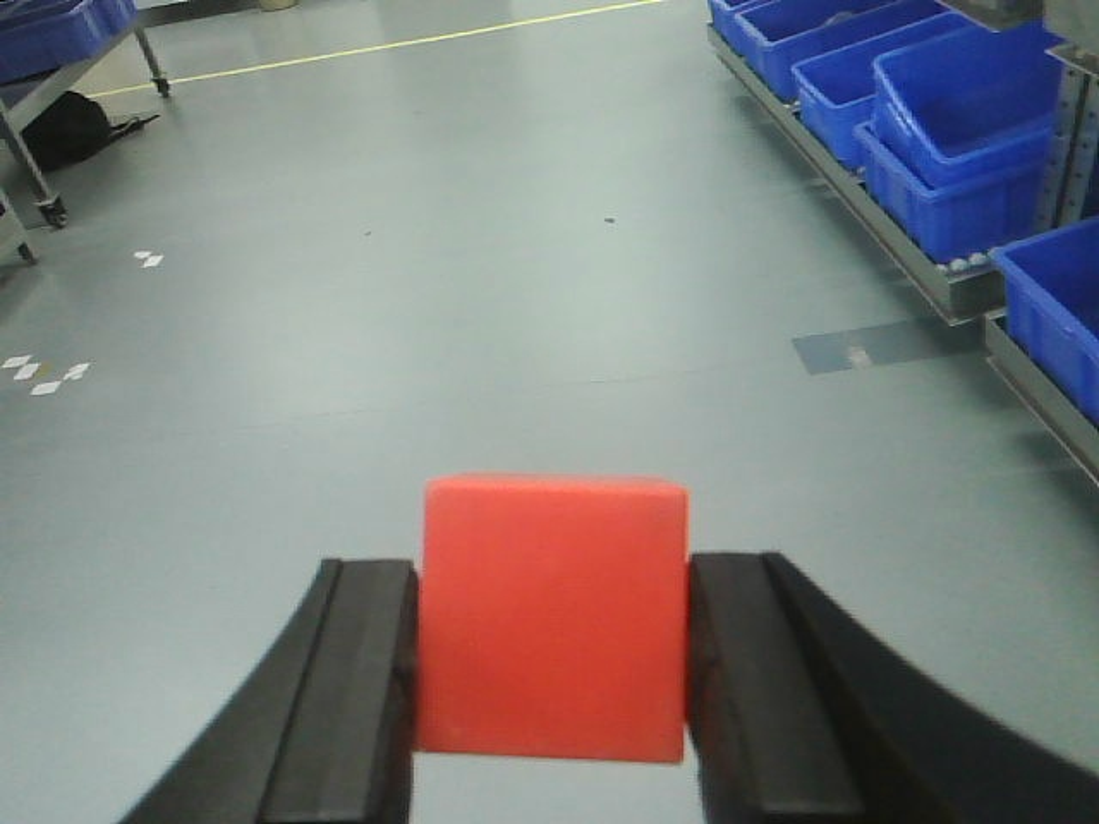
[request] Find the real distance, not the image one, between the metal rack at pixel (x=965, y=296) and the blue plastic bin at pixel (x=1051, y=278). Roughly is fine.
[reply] 0.20 m.
